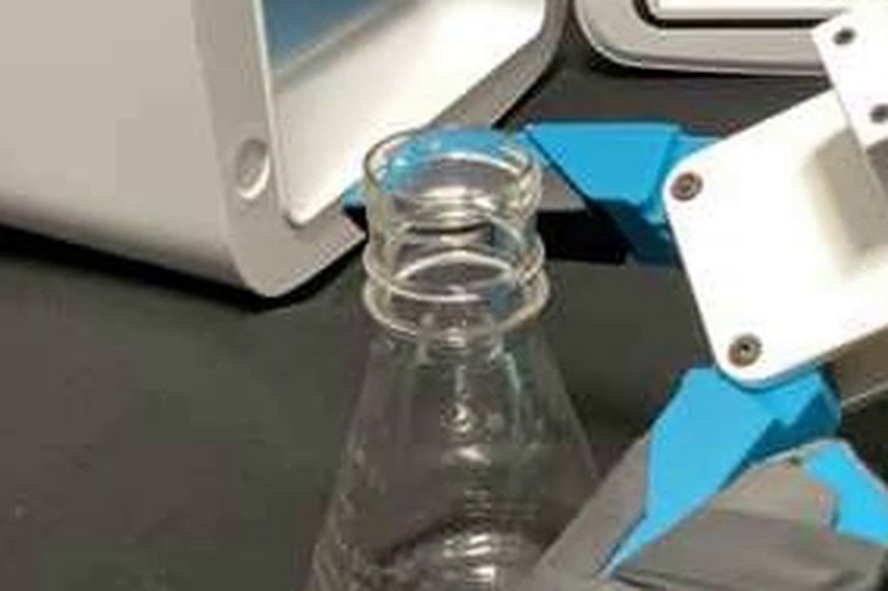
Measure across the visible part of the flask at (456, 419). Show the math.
Actual size ~ 5.1 cm
Opposite edges: (358, 406), (584, 437)
Size in pixels = sqrt((584 - 358)**2 + (437 - 406)**2) = 228 px
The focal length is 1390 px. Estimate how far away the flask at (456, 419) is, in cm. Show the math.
Distance = focal length * actual size / size in pixels = 1390 * 5.1 / 228 = 31.1 cm
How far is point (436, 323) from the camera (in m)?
0.279
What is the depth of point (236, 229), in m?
0.429
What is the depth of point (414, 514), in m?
0.298
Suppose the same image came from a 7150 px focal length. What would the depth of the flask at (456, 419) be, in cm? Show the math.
Distance = focal length * actual size / size in pixels = 7150 * 5.1 / 228 = 159.9 cm
